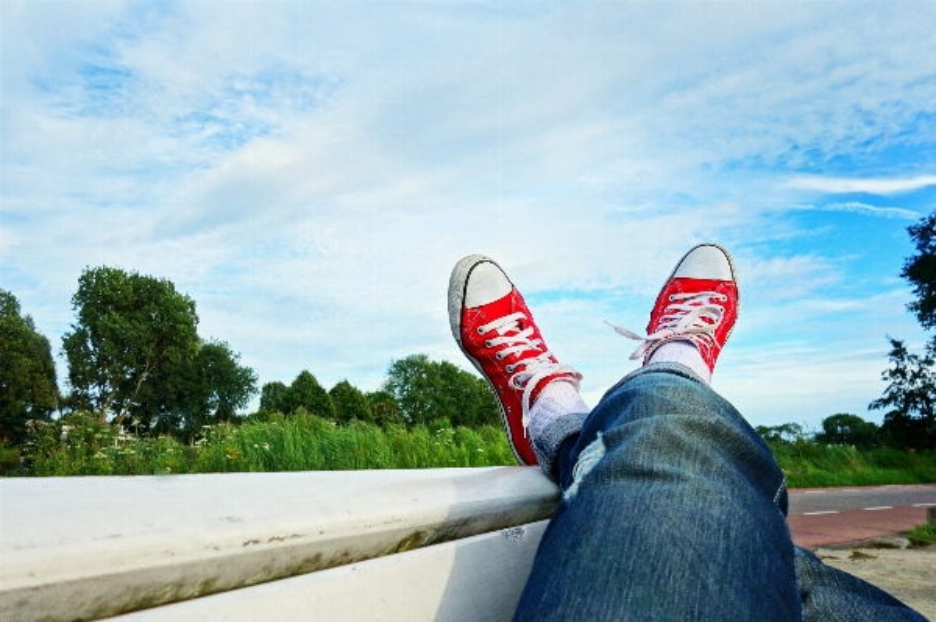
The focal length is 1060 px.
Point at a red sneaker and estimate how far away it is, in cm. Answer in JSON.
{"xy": [503, 345], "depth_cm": 124.5}
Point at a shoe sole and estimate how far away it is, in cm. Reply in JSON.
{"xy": [456, 328], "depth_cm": 128.1}
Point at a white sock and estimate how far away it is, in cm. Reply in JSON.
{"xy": [682, 357], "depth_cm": 115.9}
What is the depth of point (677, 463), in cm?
72.8
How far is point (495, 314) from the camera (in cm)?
127.9
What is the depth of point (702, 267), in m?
1.464
